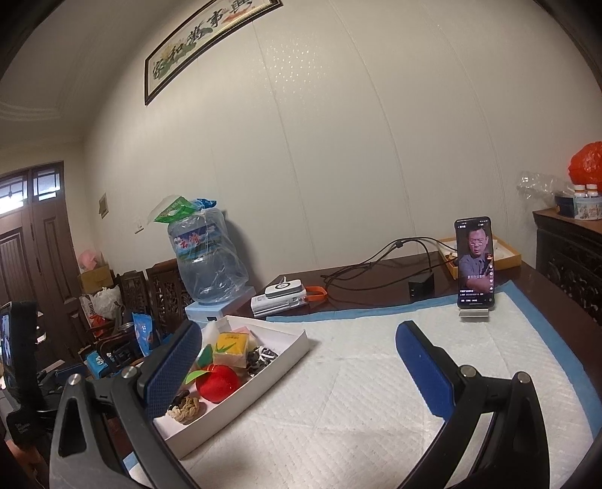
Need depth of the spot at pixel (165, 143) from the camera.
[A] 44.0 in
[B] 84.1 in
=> A
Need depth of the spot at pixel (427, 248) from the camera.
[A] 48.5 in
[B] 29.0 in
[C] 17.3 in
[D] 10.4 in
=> B
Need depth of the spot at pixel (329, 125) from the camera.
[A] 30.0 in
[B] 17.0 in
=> A
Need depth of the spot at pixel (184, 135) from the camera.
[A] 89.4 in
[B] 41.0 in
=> B
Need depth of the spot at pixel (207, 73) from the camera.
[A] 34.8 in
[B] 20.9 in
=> A
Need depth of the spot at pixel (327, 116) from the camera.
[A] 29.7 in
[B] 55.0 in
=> A
